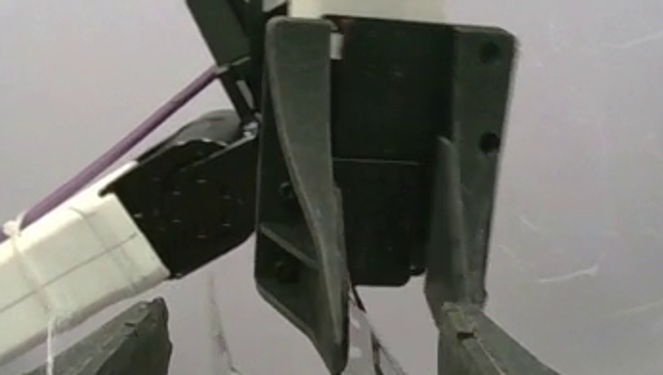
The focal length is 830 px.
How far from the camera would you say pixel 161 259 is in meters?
0.40

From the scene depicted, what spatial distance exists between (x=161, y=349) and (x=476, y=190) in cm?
15.3

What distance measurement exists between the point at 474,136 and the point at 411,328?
1.725 ft

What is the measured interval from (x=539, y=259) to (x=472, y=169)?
1.708 feet

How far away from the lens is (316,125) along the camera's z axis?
28.0 centimetres

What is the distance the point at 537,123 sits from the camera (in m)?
0.74

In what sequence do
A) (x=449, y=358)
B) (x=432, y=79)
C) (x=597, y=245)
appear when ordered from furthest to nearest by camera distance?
(x=597, y=245) > (x=432, y=79) > (x=449, y=358)

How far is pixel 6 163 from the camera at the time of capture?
73.7 cm

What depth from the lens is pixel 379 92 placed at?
301mm

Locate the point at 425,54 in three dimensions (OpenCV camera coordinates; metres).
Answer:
(0.034, -0.047, 0.299)

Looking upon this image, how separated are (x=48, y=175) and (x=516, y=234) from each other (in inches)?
16.87

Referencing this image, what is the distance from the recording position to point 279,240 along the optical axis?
0.29 m

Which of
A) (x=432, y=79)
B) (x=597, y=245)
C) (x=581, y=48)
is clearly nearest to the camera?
(x=432, y=79)

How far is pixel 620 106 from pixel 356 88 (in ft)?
1.67

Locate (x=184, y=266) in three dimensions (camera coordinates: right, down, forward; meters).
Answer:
(-0.071, 0.039, 0.399)

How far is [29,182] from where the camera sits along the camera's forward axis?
74.3 cm

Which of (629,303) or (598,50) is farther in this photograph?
(629,303)

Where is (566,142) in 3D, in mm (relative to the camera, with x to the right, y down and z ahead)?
(212, -40, 747)

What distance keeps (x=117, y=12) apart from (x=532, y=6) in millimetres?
353

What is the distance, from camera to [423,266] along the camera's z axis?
0.32 metres

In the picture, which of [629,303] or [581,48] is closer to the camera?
[581,48]

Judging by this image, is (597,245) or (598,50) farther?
(597,245)

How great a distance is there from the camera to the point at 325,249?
260 mm
